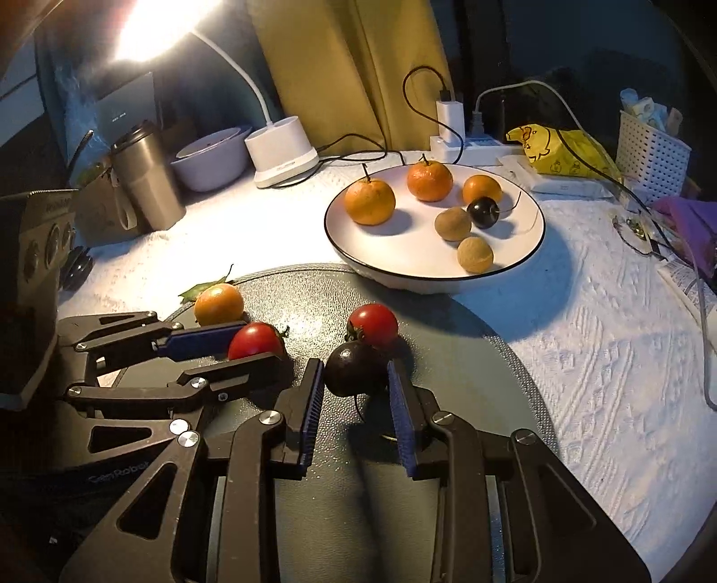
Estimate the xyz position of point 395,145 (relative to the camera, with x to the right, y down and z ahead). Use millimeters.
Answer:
(65, -231, 387)

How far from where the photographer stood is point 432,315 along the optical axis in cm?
16.6

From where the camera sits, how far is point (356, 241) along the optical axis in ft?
0.729

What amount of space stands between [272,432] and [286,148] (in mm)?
405

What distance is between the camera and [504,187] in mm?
219

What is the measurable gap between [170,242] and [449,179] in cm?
35.0

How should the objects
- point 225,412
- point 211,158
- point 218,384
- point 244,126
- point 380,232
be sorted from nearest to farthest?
point 218,384 < point 225,412 < point 380,232 < point 211,158 < point 244,126

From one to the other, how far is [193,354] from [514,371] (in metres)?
0.182

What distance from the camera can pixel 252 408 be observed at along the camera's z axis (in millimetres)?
142

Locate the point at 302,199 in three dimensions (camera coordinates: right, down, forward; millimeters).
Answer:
(-64, -114, 317)

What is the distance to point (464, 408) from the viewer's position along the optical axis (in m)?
0.122

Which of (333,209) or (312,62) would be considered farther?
(312,62)

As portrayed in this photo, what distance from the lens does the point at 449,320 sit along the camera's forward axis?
161 mm

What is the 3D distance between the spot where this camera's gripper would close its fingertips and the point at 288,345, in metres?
0.059

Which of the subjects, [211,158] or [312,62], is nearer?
[312,62]

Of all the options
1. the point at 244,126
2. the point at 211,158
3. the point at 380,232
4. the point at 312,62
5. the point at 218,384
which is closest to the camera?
the point at 218,384

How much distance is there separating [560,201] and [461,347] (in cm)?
22.8

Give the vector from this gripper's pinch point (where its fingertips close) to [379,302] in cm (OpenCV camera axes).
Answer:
(1.5, -3.1, 5.3)

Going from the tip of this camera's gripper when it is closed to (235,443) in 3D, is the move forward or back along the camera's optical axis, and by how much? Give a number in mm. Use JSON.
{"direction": "back", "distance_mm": 66}

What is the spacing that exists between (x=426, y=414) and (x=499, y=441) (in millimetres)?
26

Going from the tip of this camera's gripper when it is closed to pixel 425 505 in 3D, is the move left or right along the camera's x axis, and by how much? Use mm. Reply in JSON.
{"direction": "right", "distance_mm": 30}

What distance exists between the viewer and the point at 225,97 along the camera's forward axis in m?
0.382

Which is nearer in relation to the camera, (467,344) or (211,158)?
(467,344)

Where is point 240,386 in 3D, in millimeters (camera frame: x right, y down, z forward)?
(-54, 44, 116)

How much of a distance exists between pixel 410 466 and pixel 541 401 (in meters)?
0.094

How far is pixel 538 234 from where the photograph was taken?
0.164 m

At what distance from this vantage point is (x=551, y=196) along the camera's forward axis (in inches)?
9.27
